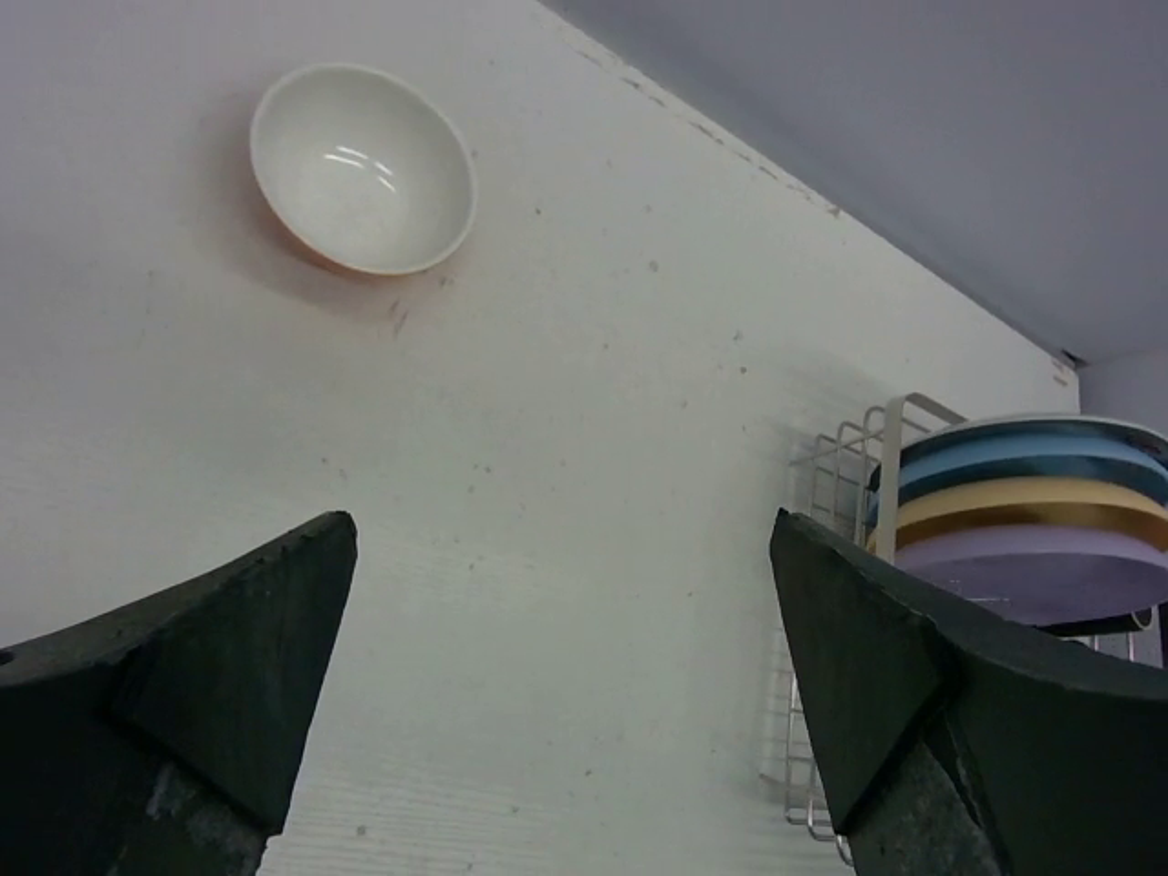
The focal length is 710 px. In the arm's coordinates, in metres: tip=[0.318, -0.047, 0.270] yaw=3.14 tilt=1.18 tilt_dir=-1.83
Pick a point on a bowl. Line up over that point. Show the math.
Bowl: at (362, 168)
Spot straight below the gripper: (305, 605)
Error right in the picture ≈ 0.004 m
Error up in the picture ≈ 0.253 m
Picture right, in the arm's axes = (cos(yaw), sin(yaw)) = (cos(3.14), sin(3.14)) = (-1.000, 0.002)
Picture up, in the arm's axes = (-sin(yaw), cos(yaw)) = (-0.002, -1.000)
Move = error right × picture right + error up × picture up = 0.004 × (-1.000, 0.002) + 0.253 × (-0.002, -1.000) = (-0.005, -0.253) m
New position = tip + move = (0.318, -0.047) + (-0.005, -0.253) = (0.313, -0.300) m
Distance to move = √((-0.005)² + (-0.253)²) = 0.253 m
Lined up to begin with (within 0.02 m)? 0.253 ≥ 0.02, so no
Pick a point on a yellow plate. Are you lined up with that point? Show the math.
Yellow plate: at (1011, 500)
Spot straight below the gripper: (305, 605)
Error right in the picture ≈ 0.378 m
Error up in the picture ≈ 0.065 m
Picture right, in the arm's axes = (cos(yaw), sin(yaw)) = (cos(3.14), sin(3.14)) = (-1.000, 0.002)
Picture up, in the arm's axes = (-sin(yaw), cos(yaw)) = (-0.002, -1.000)
Move = error right × picture right + error up × picture up = 0.378 × (-1.000, 0.002) + 0.065 × (-0.002, -1.000) = (-0.378, -0.064) m
New position = tip + move = (0.318, -0.047) + (-0.378, -0.064) = (-0.060, -0.111) m
Distance to move = √((-0.378)² + (-0.064)²) = 0.383 m
Lined up (within 0.02 m)? 0.383 ≥ 0.02, so no
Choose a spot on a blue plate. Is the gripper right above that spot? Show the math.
Blue plate: at (1035, 455)
Spot straight below the gripper: (305, 605)
Error right in the picture ≈ 0.391 m
Error up in the picture ≈ 0.094 m
Picture right, in the arm's axes = (cos(yaw), sin(yaw)) = (cos(3.14), sin(3.14)) = (-1.000, 0.002)
Picture up, in the arm's axes = (-sin(yaw), cos(yaw)) = (-0.002, -1.000)
Move = error right × picture right + error up × picture up = 0.391 × (-1.000, 0.002) + 0.094 × (-0.002, -1.000) = (-0.391, -0.093) m
New position = tip + move = (0.318, -0.047) + (-0.391, -0.093) = (-0.073, -0.140) m
Distance to move = √((-0.391)² + (-0.093)²) = 0.402 m
Lined up (within 0.02 m)? 0.402 ≥ 0.02, so no
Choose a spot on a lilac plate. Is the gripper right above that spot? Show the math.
Lilac plate: at (1004, 561)
Spot straight below the gripper: (305, 605)
Error right in the picture ≈ 0.391 m
Error up in the picture ≈ 0.030 m
Picture right, in the arm's axes = (cos(yaw), sin(yaw)) = (cos(3.14), sin(3.14)) = (-1.000, 0.002)
Picture up, in the arm's axes = (-sin(yaw), cos(yaw)) = (-0.002, -1.000)
Move = error right × picture right + error up × picture up = 0.391 × (-1.000, 0.002) + 0.030 × (-0.002, -1.000) = (-0.391, -0.029) m
New position = tip + move = (0.318, -0.047) + (-0.391, -0.029) = (-0.073, -0.076) m
Distance to move = √((-0.391)² + (-0.029)²) = 0.392 m
Lined up (within 0.02 m)? 0.392 ≥ 0.02, so no
